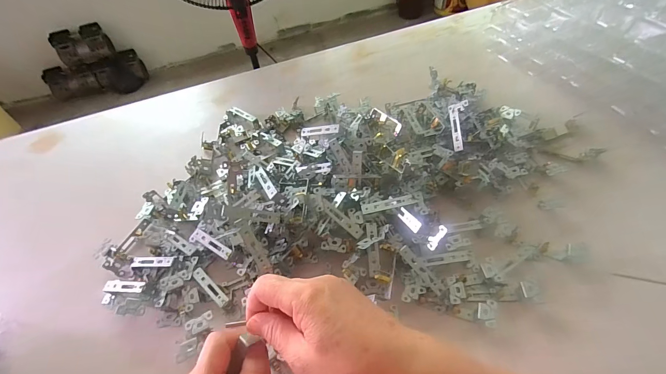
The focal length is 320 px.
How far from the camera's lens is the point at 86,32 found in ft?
6.567

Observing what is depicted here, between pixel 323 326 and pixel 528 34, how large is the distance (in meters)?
0.687

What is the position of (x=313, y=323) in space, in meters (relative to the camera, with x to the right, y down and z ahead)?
(-0.014, 0.097, 0.229)

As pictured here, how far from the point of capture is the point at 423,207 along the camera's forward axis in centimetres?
43.9

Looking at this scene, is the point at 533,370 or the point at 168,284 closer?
the point at 533,370

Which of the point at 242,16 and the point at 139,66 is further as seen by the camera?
the point at 139,66

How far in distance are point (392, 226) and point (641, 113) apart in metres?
0.437

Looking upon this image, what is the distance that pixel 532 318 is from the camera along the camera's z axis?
15.24 inches

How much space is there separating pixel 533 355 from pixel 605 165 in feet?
1.108

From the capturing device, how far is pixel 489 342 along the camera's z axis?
37.2 cm

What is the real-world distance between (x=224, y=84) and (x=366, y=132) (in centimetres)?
37.8

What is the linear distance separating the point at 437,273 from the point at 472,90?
38.7 centimetres

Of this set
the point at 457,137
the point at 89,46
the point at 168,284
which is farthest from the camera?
the point at 89,46

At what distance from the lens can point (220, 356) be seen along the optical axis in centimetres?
26.8

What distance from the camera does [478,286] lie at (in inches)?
16.02

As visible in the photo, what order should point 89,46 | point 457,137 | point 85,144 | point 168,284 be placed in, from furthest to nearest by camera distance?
point 89,46
point 85,144
point 457,137
point 168,284

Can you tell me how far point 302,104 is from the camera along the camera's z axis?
0.653 meters

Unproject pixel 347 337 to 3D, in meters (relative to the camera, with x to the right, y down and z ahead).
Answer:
(0.010, 0.103, 0.221)

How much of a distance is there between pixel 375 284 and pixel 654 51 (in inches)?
20.61

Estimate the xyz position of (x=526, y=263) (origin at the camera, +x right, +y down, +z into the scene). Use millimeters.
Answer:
(253, 100, 419)

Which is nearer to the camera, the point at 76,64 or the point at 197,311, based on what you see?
the point at 197,311

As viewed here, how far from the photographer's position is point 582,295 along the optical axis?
39.8cm

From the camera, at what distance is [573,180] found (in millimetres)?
502
